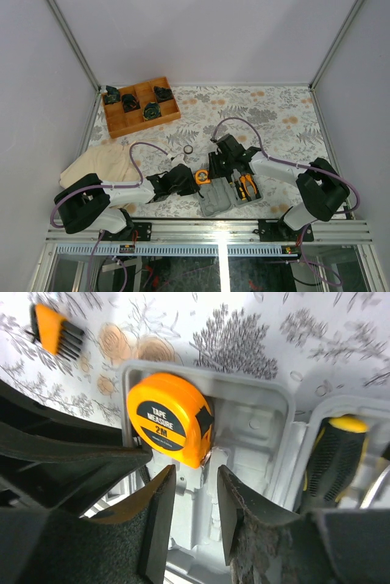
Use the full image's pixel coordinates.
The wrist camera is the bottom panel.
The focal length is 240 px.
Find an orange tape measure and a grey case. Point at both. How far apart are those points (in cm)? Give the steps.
Orange tape measure: at (167, 419), depth ≈ 14.8 cm
Grey case: at (256, 432), depth ≈ 15.5 cm
Gap across the image ≈ 5.7 cm
Depth gap = 15.5 - 14.8 = 0.7 cm
Total distance = sqrt(gap across the image^2 + depth gap^2) = sqrt(5.7^2 + 0.7^2) = 5.7 cm
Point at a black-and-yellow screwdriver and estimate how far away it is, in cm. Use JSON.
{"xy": [332, 450], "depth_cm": 12.2}
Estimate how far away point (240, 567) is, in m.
0.073
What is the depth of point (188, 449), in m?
0.157
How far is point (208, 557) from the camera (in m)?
0.239
